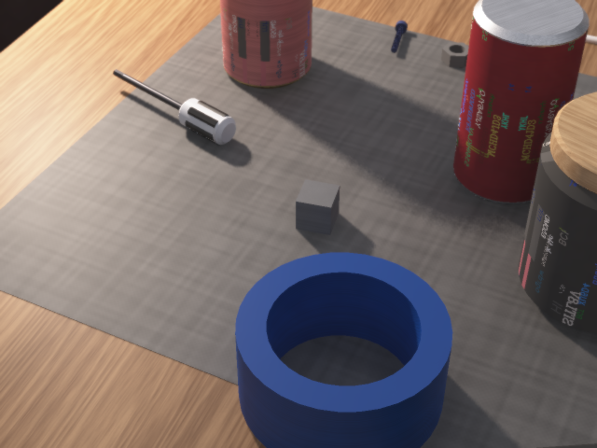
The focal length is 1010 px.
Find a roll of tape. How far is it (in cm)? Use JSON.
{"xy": [340, 310], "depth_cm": 54.2}
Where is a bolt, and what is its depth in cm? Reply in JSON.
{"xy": [399, 30], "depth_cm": 78.9}
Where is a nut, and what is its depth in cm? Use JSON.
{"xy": [455, 54], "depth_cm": 75.6}
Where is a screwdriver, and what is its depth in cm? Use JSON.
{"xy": [193, 114], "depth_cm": 68.2}
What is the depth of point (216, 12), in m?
0.824
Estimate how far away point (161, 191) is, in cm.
64.9
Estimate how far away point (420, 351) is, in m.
0.483
